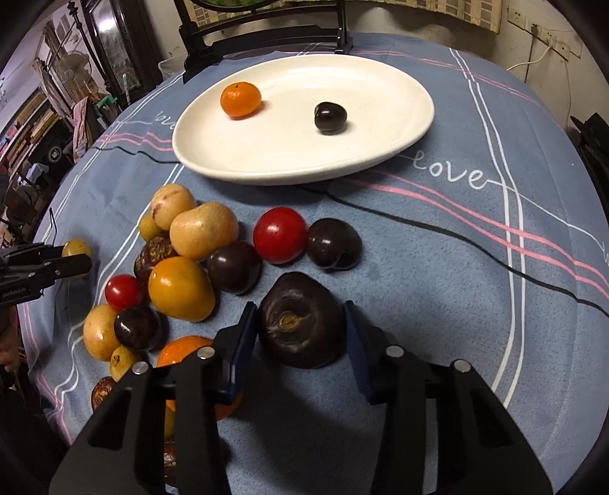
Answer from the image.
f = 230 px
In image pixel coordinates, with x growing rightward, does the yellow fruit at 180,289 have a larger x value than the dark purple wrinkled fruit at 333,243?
no
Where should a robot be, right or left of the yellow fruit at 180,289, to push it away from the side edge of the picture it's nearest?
left
